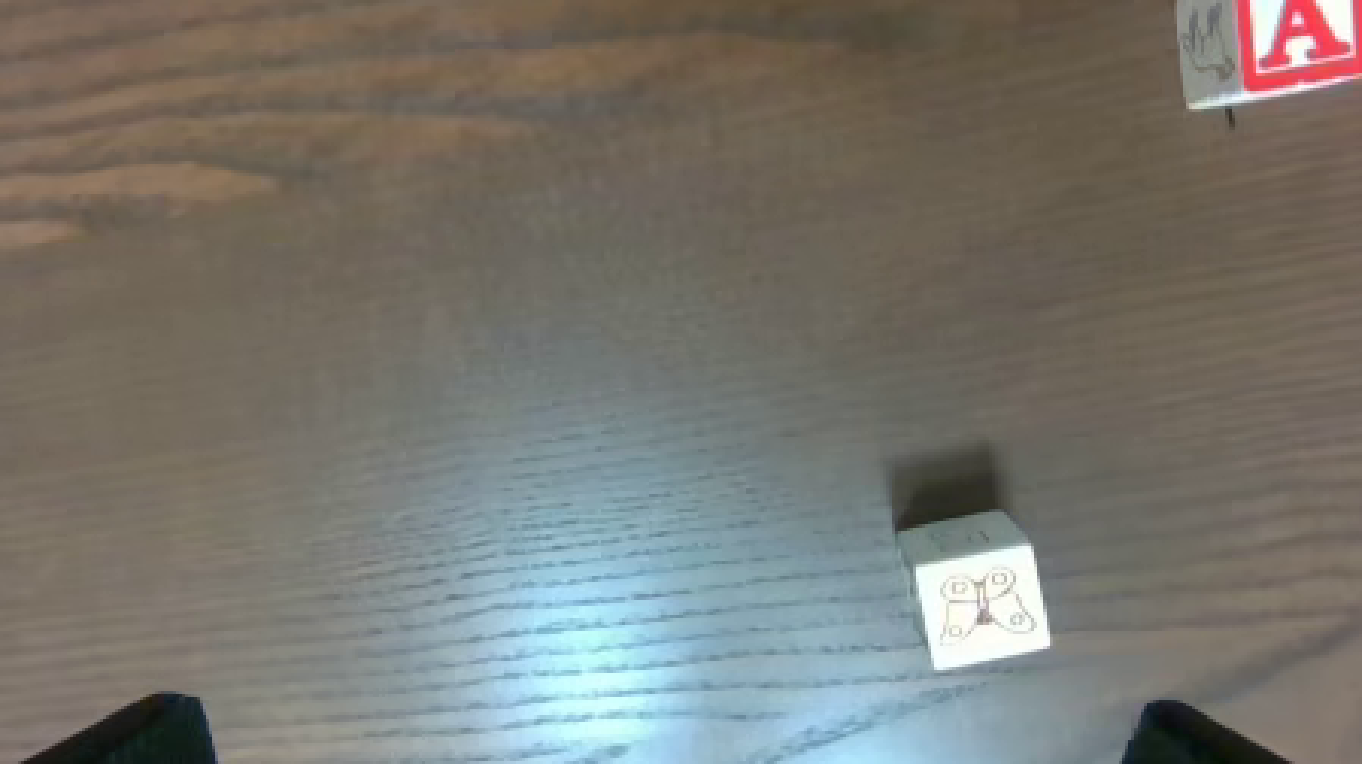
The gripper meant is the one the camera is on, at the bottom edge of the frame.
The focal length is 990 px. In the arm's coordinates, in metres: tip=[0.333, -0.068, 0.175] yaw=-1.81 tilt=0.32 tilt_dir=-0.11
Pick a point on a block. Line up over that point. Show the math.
Block: pixel (969, 553)
Where the gripper would land: (684, 431)
Offset right in the picture ≈ 0.072 m
Offset up in the picture ≈ -0.025 m
Picture right, in the arm's axes = (cos(yaw), sin(yaw)) = (cos(-1.81), sin(-1.81)) = (-0.237, -0.972)
Picture up, in the arm's axes = (-sin(yaw), cos(yaw)) = (0.972, -0.237)
Move = offset right × picture right + offset up × picture up = 0.072 × (-0.237, -0.972) + (-0.025) × (0.972, -0.237) = (-0.041, -0.064) m
Goal = tip + move = (0.333, -0.068) + (-0.041, -0.064) = (0.292, -0.132) m
Length of the move = √((-0.041)² + (-0.064)²) = 0.076 m
Lined up before moving (within 0.02 m)? 0.076 ≥ 0.02, so no
